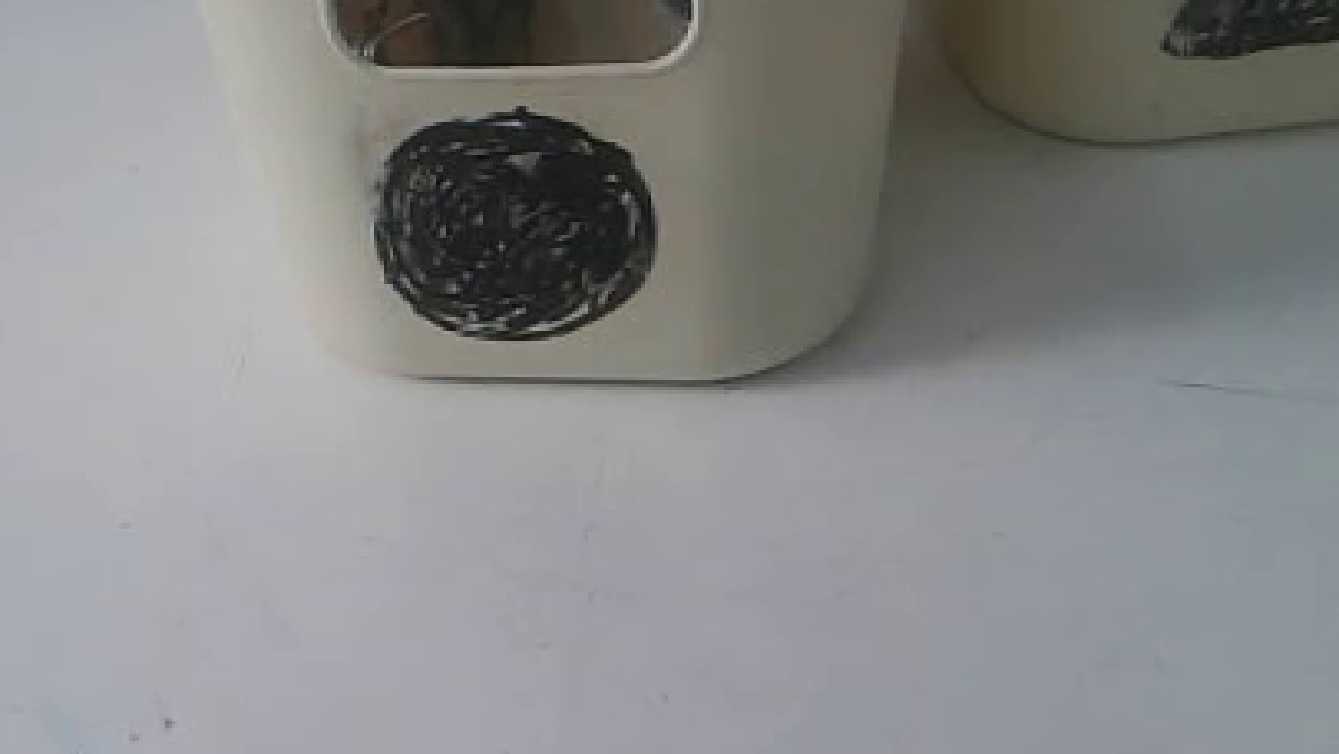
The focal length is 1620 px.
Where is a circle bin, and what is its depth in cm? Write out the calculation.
Position in the image: (543, 100)
Edge pixels: (216, 61), (897, 61)
Apparent span = 897 - 216 = 681 px
Actual span: about 16.0 cm
Depth = focal length * actual span / apparent span = 1620 * 16.0 / 681 = 38.1 cm
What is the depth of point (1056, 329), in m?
0.443
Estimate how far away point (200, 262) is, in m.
0.518
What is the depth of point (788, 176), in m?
0.383
